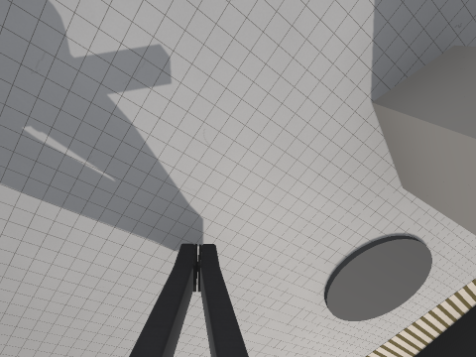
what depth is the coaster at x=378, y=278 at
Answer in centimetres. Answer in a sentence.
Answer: Along the camera's viewing axis, the coaster at x=378, y=278 is 21.2 centimeters out.
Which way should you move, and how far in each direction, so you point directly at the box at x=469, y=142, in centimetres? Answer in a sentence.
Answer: The in-plane displacement between the gripper axis and the box at x=469, y=142 amounts to 10.1 centimeters to the right and 7.7 centimeters up.
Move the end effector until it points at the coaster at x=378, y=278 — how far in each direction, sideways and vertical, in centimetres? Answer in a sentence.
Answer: Pointing the fingers straight at the coaster at x=378, y=278 calls for a shift of 13.1 centimeters to the right and 5.3 centimeters down.
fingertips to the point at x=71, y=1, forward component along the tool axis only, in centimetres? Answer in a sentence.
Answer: For the fingertips to be even with the point at x=71, y=1, the arm must advance 0.5 centimeters.
